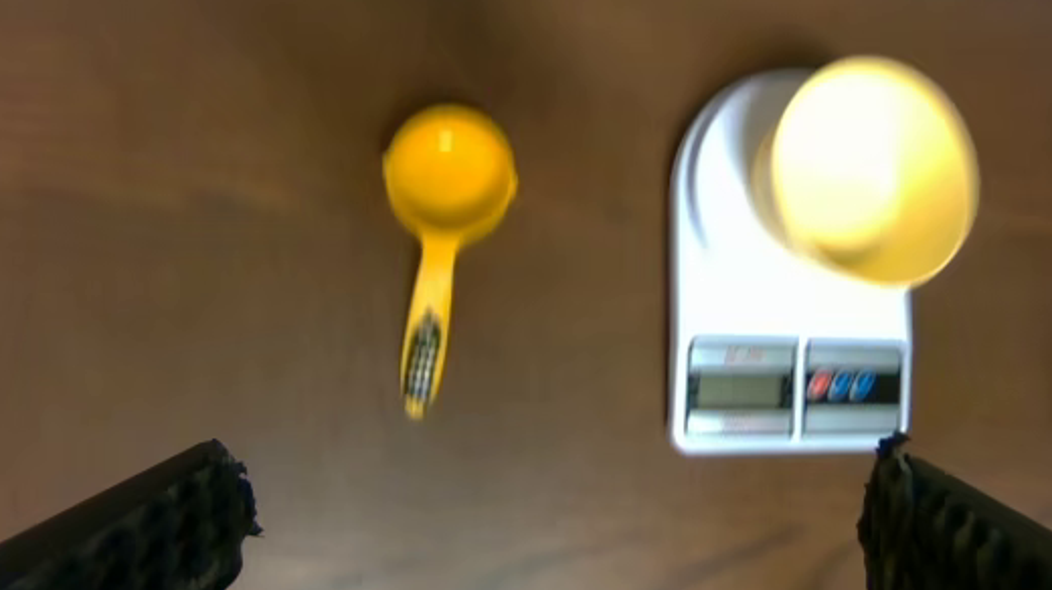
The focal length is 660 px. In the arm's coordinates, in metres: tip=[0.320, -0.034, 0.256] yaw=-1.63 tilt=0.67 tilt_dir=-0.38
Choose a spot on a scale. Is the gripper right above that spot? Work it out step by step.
Scale: pixel (792, 334)
Spot straight below the gripper: (438, 405)
Gap right in the picture: about 0.196 m
Gap up in the picture: about 0.040 m
Picture right, in the arm's axes = (cos(yaw), sin(yaw)) = (cos(-1.63), sin(-1.63)) = (-0.059, -0.998)
Picture up, in the arm's axes = (-sin(yaw), cos(yaw)) = (0.998, -0.059)
Move = gap right * picture right + gap up * picture up = 0.196 * (-0.059, -0.998) + 0.040 * (0.998, -0.059) = (0.028, -0.198) m
Goal = tip + move = (0.320, -0.034) + (0.028, -0.198) = (0.348, -0.232) m
Length of the move = sqrt(0.028^2 + (-0.198)^2) = 0.200 m
Lined up (within 0.02 m)? 0.200 >= 0.02, so no
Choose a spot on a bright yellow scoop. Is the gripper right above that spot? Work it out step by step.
Bright yellow scoop: pixel (450, 166)
Spot straight below the gripper: (438, 405)
Gap right in the picture: about 0.000 m
Gap up in the picture: about 0.125 m
Picture right, in the arm's axes = (cos(yaw), sin(yaw)) = (cos(-1.63), sin(-1.63)) = (-0.059, -0.998)
Picture up, in the arm's axes = (-sin(yaw), cos(yaw)) = (0.998, -0.059)
Move = gap right * picture right + gap up * picture up = 0.000 * (-0.059, -0.998) + 0.125 * (0.998, -0.059) = (0.125, -0.007) m
Goal = tip + move = (0.320, -0.034) + (0.125, -0.007) = (0.445, -0.041) m
Length of the move = sqrt(0.125^2 + (-0.007)^2) = 0.125 m
Lined up (within 0.02 m)? 0.125 >= 0.02, so no
